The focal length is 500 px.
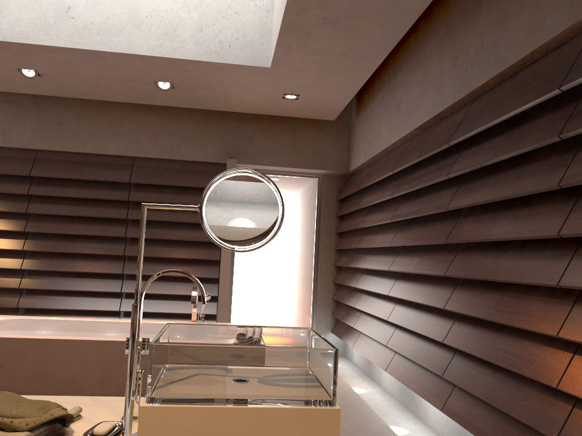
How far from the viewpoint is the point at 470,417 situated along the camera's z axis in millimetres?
2541

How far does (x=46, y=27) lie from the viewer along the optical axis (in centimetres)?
378

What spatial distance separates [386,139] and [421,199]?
1.06 m

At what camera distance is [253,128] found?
5.52 meters

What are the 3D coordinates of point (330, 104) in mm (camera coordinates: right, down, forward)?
(378, -1092, 4829)

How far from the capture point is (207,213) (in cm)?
108

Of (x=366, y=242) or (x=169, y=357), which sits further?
(x=366, y=242)

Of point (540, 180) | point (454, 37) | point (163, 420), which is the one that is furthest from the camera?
point (454, 37)

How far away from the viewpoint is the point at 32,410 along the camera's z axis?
3.59 ft

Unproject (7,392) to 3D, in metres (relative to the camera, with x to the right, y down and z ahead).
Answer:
(-0.69, 0.43, 1.23)

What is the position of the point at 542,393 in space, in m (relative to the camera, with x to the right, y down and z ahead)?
(1.02, 0.71, 2.05)

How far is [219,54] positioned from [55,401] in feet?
10.4

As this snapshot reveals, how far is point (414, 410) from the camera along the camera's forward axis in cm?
363

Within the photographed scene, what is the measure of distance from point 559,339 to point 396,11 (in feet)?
6.64

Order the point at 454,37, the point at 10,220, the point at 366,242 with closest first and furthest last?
the point at 454,37 < the point at 366,242 < the point at 10,220

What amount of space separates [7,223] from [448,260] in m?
4.34

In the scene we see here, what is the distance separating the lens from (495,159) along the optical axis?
2402 mm

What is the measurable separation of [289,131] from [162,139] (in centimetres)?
137

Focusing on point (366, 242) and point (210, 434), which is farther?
point (366, 242)

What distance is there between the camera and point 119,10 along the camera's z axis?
3854 millimetres

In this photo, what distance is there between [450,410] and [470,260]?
824 mm

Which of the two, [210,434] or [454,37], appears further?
[454,37]

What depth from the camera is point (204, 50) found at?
12.9 feet
